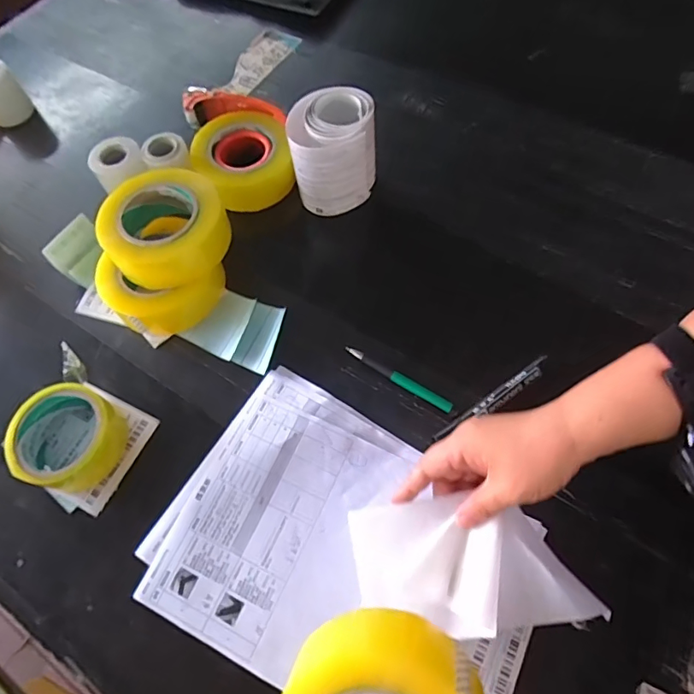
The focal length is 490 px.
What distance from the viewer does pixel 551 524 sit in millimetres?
432

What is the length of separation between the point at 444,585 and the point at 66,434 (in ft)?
1.293

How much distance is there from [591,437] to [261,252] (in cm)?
40.8

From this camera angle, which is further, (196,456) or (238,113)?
(238,113)

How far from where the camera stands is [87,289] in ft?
1.904

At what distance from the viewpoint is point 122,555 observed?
446 millimetres

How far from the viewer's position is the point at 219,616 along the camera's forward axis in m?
0.413

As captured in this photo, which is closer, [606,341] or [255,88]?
[606,341]

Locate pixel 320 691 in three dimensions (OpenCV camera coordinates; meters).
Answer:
(-0.016, 0.208, 0.295)

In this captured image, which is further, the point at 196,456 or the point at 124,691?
the point at 196,456

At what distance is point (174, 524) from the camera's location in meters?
0.447

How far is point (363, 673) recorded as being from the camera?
285mm

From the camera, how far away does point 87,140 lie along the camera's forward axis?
0.691 meters

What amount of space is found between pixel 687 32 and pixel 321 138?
680 mm

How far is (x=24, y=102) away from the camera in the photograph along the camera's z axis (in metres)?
0.733

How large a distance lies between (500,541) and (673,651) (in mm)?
169

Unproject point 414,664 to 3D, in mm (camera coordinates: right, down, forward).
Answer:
(39, 186, 287)

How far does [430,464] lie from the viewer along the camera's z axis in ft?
1.254

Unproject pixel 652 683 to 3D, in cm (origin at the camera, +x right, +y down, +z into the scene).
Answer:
(23.6, 26.0, 37.8)

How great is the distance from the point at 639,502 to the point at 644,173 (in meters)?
0.411

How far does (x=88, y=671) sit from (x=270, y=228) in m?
0.475

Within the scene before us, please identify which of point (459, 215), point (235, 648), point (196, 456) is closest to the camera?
point (235, 648)

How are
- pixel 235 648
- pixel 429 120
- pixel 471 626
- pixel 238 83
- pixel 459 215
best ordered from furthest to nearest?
pixel 238 83, pixel 429 120, pixel 459 215, pixel 235 648, pixel 471 626
